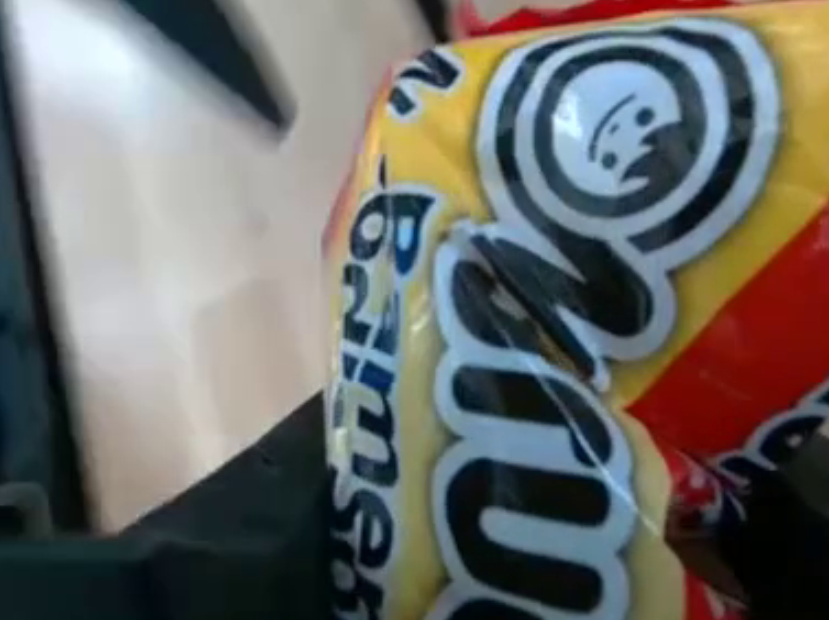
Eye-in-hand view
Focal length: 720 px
**Current distance from fingertips to the yellow-and-red noodle packet @ (656, 269)?**
5.1cm

